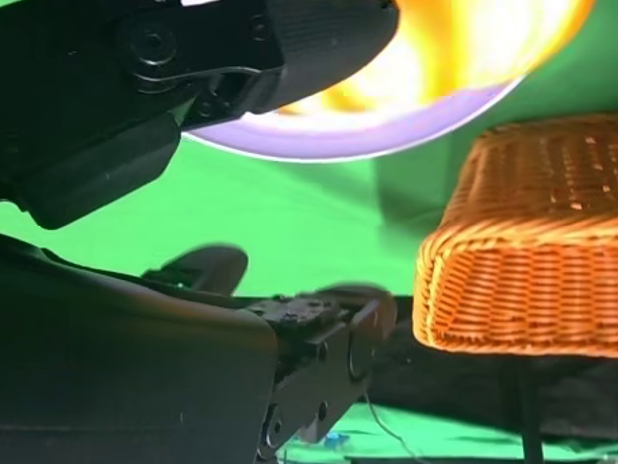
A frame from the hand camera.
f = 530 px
Are the camera and the surface at (492, 267) less than 8.3 in apart? nope
The surface at (226, 19) and the surface at (602, 112): how much farther off is the second one? Answer in a sentence. The surface at (602, 112) is 8 in farther back.
Tell me the distance from the viewpoint to the surface at (327, 455). Tell me briefly. Depth: 44 in.
camera to the surface at (551, 420) distance pls
Answer in a sentence. It's 32 in away.
Estimate the camera's range to the surface at (277, 211). Tell me briefly. 16 in.
